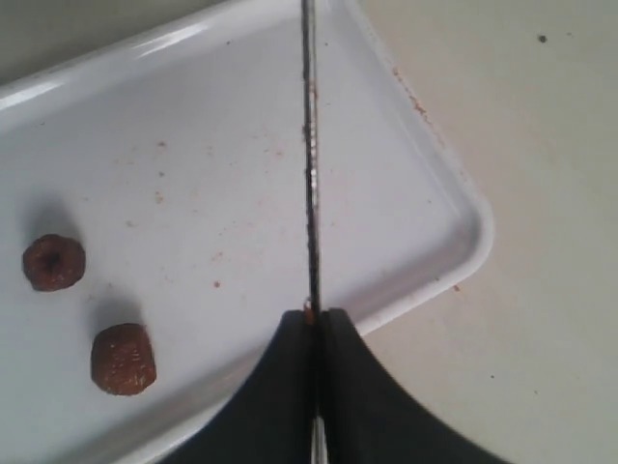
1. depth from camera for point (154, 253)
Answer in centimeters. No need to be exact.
24 cm
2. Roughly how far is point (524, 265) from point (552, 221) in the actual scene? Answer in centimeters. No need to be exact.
3 cm
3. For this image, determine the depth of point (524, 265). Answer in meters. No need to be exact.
0.25 m
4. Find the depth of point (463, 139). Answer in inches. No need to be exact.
11 in
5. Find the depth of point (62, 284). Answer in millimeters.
218 mm
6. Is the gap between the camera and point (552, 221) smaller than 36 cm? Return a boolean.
true
